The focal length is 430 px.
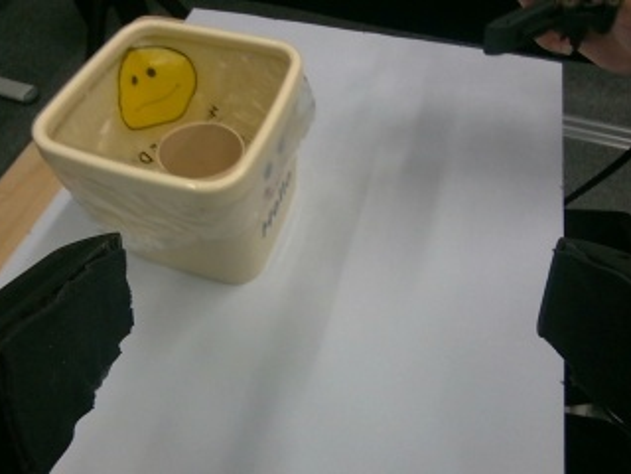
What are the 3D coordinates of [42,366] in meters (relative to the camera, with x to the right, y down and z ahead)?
(-0.042, 0.020, 0.063)

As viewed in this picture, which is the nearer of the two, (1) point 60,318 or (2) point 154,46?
(1) point 60,318

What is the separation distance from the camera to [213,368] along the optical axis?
1.132 ft

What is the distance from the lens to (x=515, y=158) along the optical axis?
46.5 cm

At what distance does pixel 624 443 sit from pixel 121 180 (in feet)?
1.31

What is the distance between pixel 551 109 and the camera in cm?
50.4

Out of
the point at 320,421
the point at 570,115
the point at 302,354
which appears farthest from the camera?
the point at 570,115

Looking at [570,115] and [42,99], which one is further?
[42,99]

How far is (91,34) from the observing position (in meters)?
1.32

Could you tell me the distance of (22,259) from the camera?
0.40m

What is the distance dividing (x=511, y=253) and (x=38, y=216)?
48.6cm

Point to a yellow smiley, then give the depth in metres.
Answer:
(156, 83), 0.367 metres

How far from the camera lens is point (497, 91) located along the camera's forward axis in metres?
0.52

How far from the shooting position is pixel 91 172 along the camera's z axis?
0.889 feet

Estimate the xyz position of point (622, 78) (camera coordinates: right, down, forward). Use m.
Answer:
(0.978, -0.508, 1.410)

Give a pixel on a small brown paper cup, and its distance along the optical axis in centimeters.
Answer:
[202, 151], 38.6 centimeters

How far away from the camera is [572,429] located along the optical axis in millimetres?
340

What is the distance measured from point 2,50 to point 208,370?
193.1 centimetres

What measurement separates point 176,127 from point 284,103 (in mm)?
145
